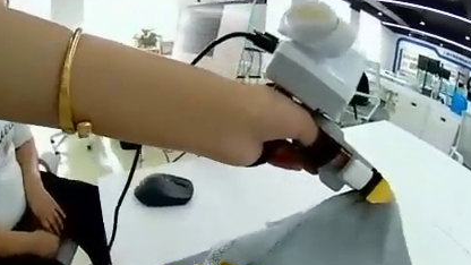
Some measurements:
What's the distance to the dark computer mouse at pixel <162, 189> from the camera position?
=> Looks like 38.7 cm.
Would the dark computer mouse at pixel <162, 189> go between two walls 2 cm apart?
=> no
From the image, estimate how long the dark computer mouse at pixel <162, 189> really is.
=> Best guess, 9.8 cm.
